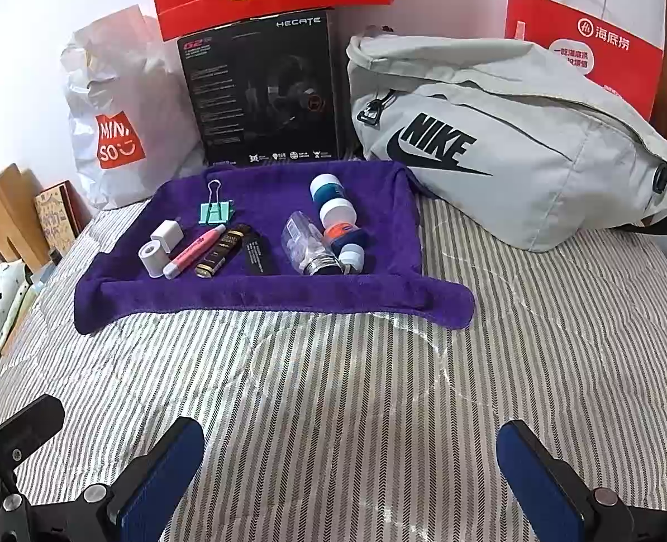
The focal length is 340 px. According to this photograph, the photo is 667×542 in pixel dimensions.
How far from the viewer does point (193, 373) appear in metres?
0.261

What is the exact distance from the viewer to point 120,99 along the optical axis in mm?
350

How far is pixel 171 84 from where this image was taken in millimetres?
415

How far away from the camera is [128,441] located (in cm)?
21.5

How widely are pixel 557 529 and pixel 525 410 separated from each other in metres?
0.181

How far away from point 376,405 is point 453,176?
0.821 ft

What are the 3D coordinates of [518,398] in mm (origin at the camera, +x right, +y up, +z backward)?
(136, -90, -213)

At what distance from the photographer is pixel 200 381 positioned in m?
0.254

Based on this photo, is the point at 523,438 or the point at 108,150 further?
the point at 108,150

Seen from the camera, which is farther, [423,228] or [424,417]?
[423,228]

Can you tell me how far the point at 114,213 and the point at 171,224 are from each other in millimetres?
226

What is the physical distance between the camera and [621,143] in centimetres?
20.4

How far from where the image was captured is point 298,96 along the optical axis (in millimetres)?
425

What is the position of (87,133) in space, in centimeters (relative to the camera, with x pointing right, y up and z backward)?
(-38.5, 23.2, -40.8)

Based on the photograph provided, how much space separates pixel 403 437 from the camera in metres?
0.206

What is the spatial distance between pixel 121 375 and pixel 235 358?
12.0 centimetres

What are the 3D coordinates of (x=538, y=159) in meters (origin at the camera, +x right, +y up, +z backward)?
(0.181, 0.108, -0.260)

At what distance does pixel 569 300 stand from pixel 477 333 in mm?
114

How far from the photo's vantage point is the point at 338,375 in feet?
0.813

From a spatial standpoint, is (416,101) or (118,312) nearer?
(118,312)

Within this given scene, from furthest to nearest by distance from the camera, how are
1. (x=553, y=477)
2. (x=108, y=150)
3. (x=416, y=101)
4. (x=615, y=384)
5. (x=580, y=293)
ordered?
(x=108, y=150) > (x=416, y=101) > (x=580, y=293) > (x=615, y=384) > (x=553, y=477)

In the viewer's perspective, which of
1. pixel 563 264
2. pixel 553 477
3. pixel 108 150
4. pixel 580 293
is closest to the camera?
pixel 553 477

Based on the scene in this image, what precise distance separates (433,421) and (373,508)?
0.240 feet
